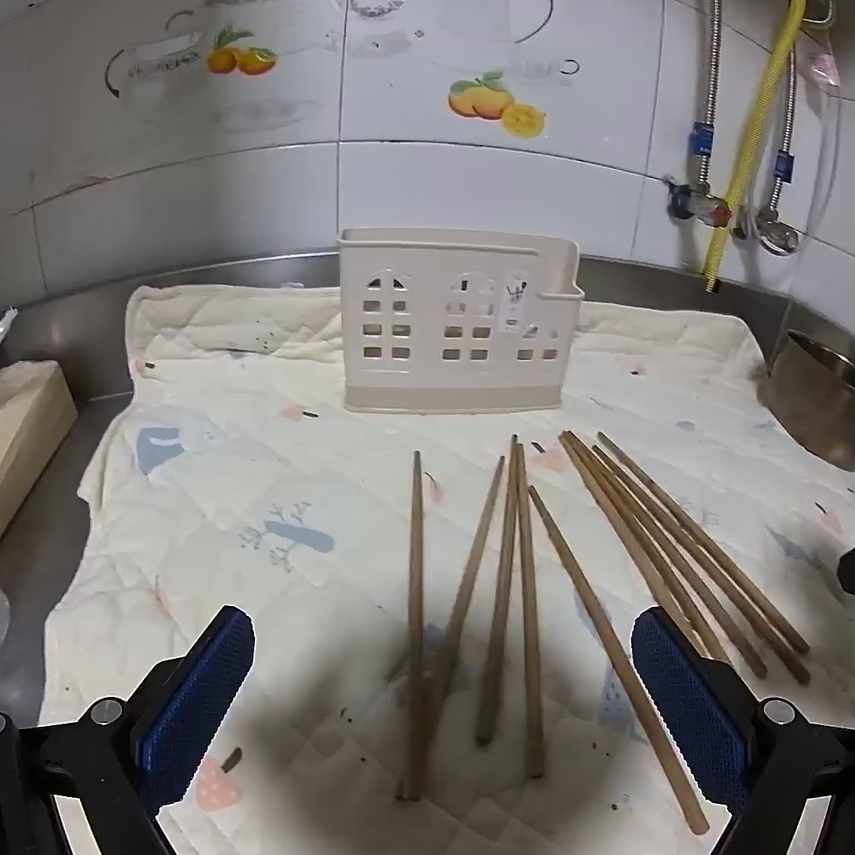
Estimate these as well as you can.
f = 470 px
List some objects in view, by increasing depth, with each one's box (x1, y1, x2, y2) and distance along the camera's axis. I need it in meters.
wooden chopstick: [528, 486, 709, 835]; 0.157 m
wooden chopstick: [400, 450, 427, 801]; 0.166 m
wooden chopstick: [512, 444, 545, 778]; 0.175 m
wooden chopstick: [475, 457, 518, 746]; 0.212 m
wooden chopstick: [428, 457, 505, 740]; 0.217 m
wooden chopstick: [570, 434, 731, 664]; 0.223 m
wooden chopstick: [592, 445, 768, 679]; 0.227 m
wooden chopstick: [560, 432, 705, 653]; 0.261 m
wooden chopstick: [598, 432, 810, 684]; 0.282 m
beige plastic basket: [339, 228, 583, 413]; 0.338 m

